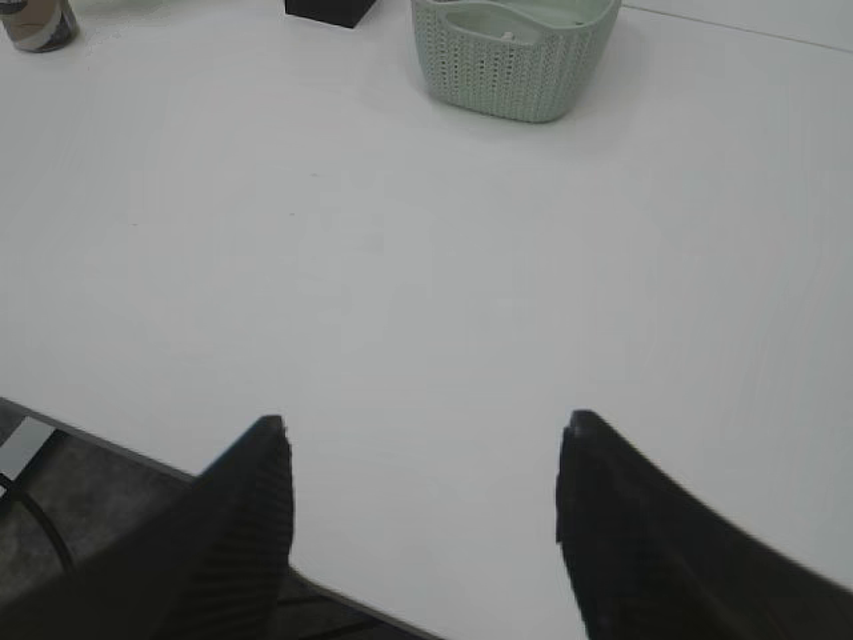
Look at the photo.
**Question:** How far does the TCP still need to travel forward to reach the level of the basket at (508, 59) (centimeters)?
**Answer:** Roughly 40.6 cm ahead of the tips.

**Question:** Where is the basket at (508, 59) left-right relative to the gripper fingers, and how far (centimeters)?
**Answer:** Roughly 7.0 cm to the right.

